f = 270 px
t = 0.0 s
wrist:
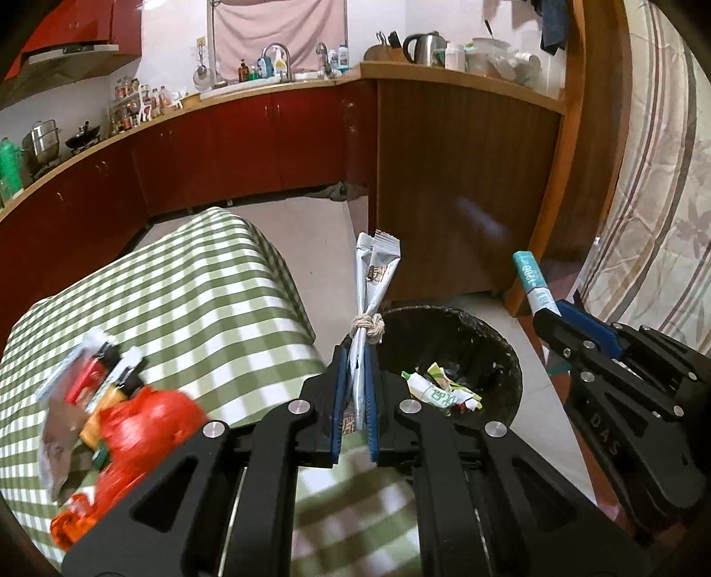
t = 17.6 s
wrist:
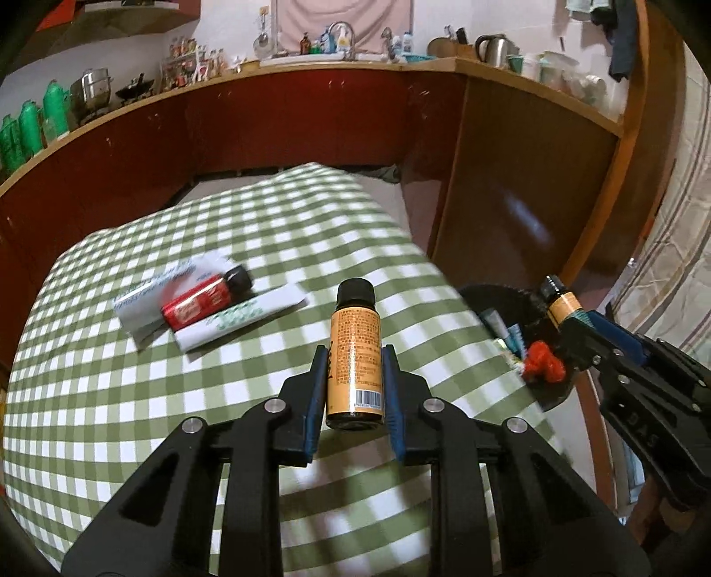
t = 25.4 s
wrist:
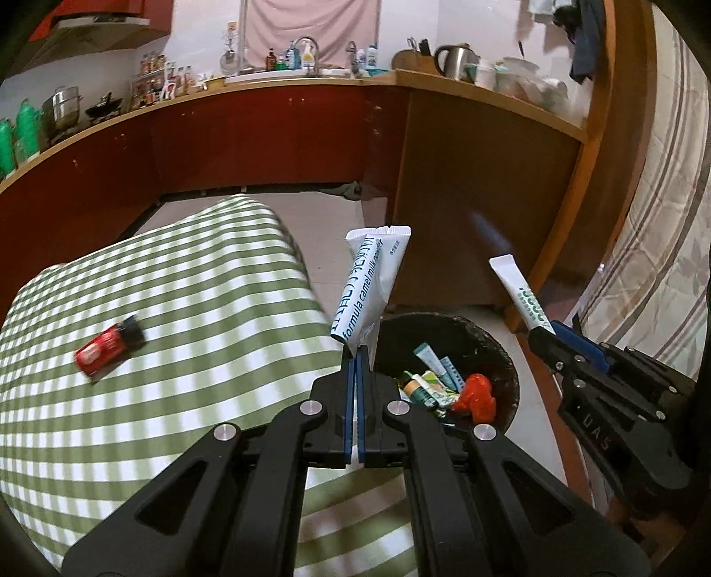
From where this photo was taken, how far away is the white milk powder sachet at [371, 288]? It's about 12.9 cm away.
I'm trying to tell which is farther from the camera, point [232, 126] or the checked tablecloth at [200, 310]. Point [232, 126] is the farther one.
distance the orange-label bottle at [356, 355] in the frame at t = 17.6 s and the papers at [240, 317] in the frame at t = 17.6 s Roughly 9.8 cm in a straight line.
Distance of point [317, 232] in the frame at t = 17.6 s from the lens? About 25.2 cm.
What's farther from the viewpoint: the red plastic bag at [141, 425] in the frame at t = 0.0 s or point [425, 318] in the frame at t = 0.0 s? Point [425, 318] in the frame at t = 0.0 s is farther.
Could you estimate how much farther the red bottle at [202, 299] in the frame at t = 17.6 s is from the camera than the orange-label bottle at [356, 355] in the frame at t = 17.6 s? It's 6.0 cm deeper.
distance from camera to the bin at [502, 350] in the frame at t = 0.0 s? Its depth is about 30.8 cm.
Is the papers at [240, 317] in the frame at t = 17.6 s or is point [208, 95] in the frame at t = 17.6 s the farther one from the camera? It would be point [208, 95] in the frame at t = 17.6 s.
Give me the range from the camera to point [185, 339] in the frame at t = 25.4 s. Roughly 18.2 cm.
